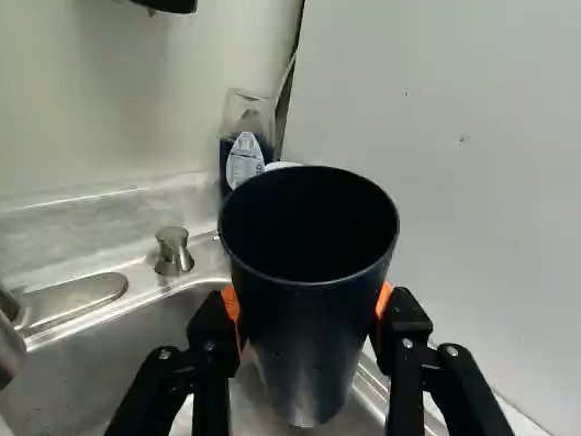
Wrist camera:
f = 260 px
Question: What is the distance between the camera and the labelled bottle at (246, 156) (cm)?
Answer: 42.9 cm

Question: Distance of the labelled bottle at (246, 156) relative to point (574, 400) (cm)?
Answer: 50.6 cm

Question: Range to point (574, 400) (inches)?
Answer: 9.4 in

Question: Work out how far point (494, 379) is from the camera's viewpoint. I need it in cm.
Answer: 29.6 cm

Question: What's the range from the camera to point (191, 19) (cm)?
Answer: 36.3 cm

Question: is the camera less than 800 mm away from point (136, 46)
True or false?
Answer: True

